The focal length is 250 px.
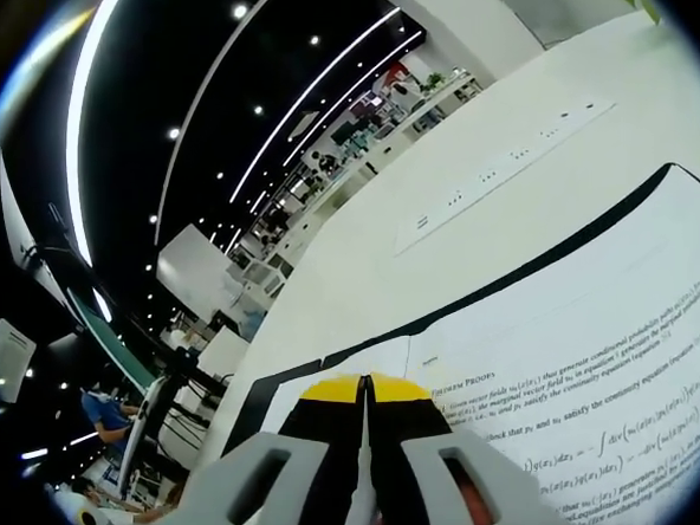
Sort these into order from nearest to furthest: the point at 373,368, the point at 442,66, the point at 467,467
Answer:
the point at 467,467 → the point at 373,368 → the point at 442,66

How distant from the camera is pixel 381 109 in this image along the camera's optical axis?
13.702 feet

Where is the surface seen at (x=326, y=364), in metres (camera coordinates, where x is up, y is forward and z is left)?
(-0.093, 0.214, 0.022)

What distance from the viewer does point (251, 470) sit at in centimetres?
4.5

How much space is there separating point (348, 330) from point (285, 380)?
10.5 centimetres

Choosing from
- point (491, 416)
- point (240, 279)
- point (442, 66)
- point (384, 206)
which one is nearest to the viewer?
point (491, 416)

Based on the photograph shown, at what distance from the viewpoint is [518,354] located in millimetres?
79

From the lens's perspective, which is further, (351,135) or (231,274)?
(351,135)

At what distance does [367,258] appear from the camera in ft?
1.08

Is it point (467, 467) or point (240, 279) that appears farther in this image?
point (240, 279)

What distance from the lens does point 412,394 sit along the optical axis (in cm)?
8.4

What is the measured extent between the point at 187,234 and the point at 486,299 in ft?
17.38

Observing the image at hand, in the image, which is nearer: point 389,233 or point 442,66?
point 389,233

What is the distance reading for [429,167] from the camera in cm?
40.7

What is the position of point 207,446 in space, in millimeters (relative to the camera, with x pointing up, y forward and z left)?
(-326, 302, 261)

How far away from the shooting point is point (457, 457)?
4.9 centimetres

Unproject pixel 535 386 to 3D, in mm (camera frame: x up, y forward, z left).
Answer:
(-44, 63, -66)

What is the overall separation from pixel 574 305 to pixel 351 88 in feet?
23.00

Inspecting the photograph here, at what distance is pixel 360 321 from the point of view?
0.23 metres

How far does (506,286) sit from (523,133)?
226mm

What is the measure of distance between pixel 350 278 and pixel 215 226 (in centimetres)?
569.0

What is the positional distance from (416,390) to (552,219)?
12.8cm

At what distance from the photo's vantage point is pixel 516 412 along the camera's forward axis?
0.06 meters
